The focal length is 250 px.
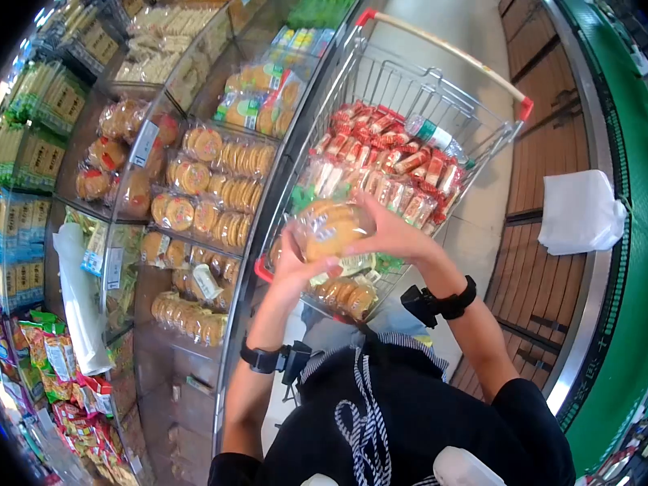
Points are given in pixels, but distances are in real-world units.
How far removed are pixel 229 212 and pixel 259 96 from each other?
1.257 ft

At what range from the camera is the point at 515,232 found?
3.763ft

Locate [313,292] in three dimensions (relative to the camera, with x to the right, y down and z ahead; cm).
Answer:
(-3.0, 14.0, 69.5)

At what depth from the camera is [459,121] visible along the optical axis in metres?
0.547

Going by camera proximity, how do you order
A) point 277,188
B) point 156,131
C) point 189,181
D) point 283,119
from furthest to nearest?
point 277,188 > point 283,119 > point 189,181 > point 156,131

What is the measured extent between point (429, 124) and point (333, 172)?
0.297 meters

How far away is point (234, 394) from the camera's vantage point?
11.69 inches

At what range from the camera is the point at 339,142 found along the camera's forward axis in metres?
0.659

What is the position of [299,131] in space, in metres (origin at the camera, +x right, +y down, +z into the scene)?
(-0.086, -0.374, 0.772)

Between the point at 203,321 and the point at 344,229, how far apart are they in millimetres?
514

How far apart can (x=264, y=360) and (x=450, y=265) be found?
0.930ft

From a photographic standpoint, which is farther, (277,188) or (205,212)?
(277,188)

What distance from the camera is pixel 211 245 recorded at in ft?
1.945

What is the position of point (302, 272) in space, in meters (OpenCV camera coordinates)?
(-0.028, 0.038, 0.324)

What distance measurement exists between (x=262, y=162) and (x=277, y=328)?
0.406 metres

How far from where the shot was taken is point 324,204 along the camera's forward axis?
34.7 centimetres

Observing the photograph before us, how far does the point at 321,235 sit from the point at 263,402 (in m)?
0.268

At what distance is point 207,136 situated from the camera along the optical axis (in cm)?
54.9

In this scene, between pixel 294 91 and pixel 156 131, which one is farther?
pixel 294 91

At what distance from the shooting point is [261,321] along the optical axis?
323mm

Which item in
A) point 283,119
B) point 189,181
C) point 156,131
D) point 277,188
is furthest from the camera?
point 277,188

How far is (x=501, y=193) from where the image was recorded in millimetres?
1289
